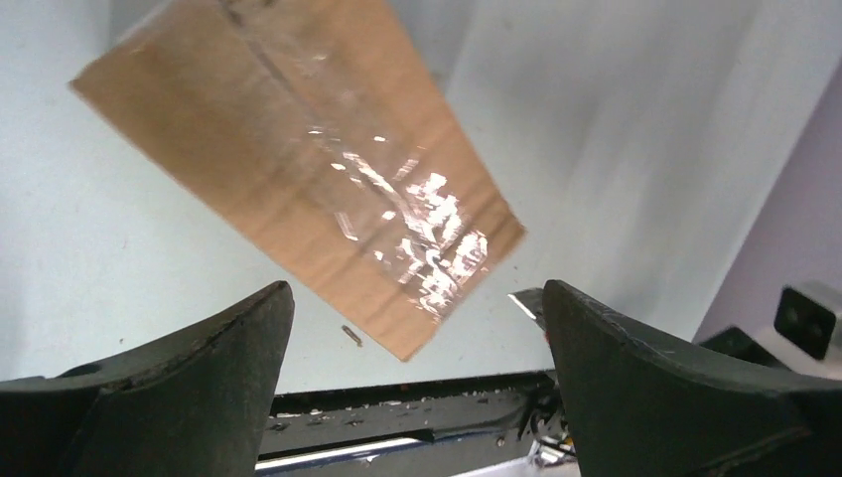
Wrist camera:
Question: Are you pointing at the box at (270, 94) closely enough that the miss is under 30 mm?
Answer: no

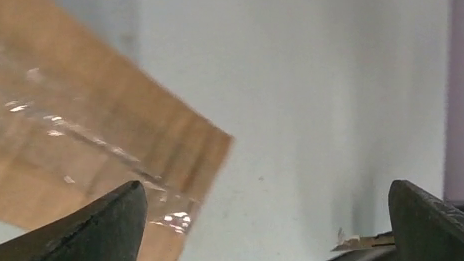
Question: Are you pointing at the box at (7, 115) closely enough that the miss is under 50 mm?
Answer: no

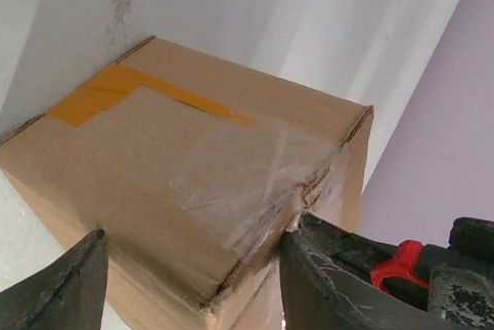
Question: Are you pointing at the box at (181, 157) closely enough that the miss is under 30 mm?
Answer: yes

